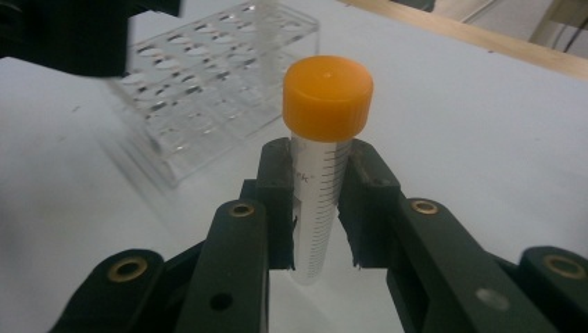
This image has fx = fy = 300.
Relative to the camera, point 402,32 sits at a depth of 37.5 centimetres.
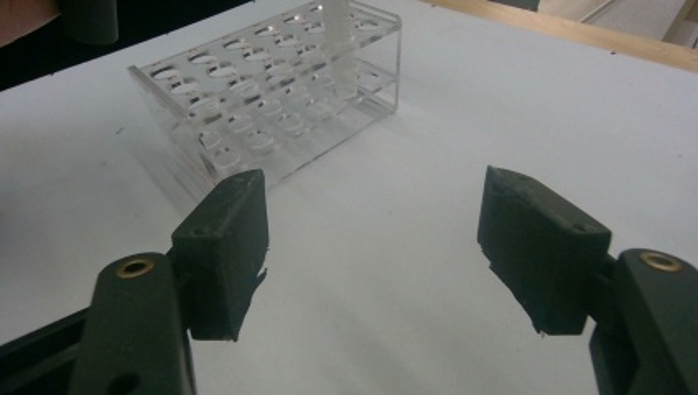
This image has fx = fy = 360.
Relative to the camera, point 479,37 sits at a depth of 36.5 centimetres.
